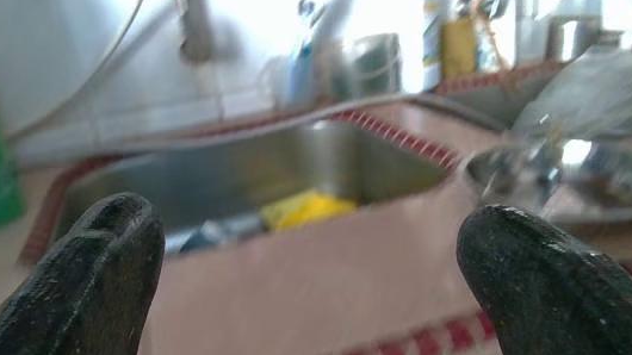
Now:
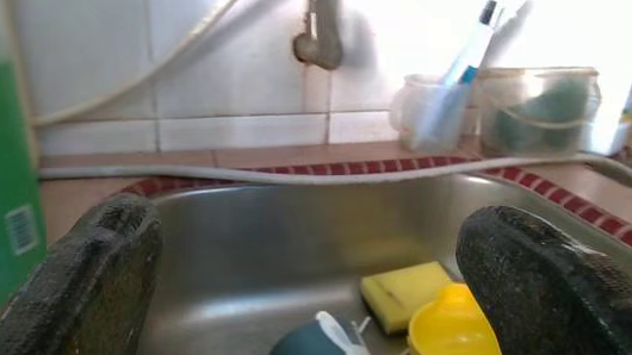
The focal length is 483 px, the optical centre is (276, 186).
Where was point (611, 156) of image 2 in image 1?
[427, 91]
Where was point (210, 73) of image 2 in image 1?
[125, 80]
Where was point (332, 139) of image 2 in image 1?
[226, 113]
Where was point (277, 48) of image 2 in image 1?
[170, 55]
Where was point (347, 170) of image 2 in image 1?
[233, 131]
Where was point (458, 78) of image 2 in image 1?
[298, 54]
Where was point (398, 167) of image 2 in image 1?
[269, 123]
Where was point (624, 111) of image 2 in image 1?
[424, 57]
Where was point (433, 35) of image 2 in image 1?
[284, 26]
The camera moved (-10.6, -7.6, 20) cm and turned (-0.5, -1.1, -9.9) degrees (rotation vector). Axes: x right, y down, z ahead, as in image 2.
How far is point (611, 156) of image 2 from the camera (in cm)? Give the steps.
Match in image 1: (427, 91)
Lens distortion: small
Corrected for the turn = (427, 91) rotated by (0.5, 1.1, 9.9) degrees = (452, 114)
Parallax in x = 452 - 611 = -159 px
Pixels from centre = 452 - 276 = 176 px
Depth = (focal length * move right - pixels from centre * move ahead) / parallax = (483 * (-10.6) - 176 * 20) / (-159) = (-5119.8 - 3520) / (-159) = -8639.8 / (-159) = 54.3 cm
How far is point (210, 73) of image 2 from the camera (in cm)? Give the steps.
Match in image 1: (125, 80)
Lens distortion: small
Corrected for the turn = (125, 80) rotated by (0.5, 1.1, 9.9) degrees = (155, 53)
Parallax in x = 155 - 210 = -55 px
Pixels from centre = 155 - 276 = -121 px
Depth = (focal length * move right - pixels from centre * move ahead) / parallax = (483 * (-10.6) - (-121) * 20) / (-55) = (-5119.8 - (-2420)) / (-55) = -2699.8 / (-55) = 49.1 cm
